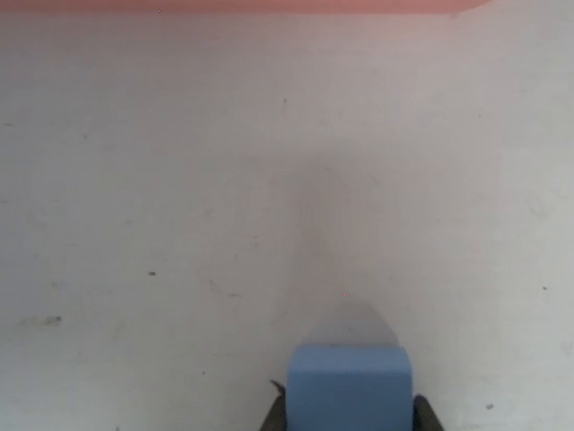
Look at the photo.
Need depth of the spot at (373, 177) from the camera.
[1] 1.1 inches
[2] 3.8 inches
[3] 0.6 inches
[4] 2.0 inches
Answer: [2]
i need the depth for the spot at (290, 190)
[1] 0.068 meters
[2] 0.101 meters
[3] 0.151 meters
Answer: [2]
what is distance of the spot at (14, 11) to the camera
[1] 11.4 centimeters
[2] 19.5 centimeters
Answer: [1]
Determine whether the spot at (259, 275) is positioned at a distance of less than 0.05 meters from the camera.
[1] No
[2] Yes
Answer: [1]
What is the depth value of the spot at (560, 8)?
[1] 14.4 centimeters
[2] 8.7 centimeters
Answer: [2]
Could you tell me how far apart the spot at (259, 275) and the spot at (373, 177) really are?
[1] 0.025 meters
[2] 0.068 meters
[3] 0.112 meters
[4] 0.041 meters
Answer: [4]
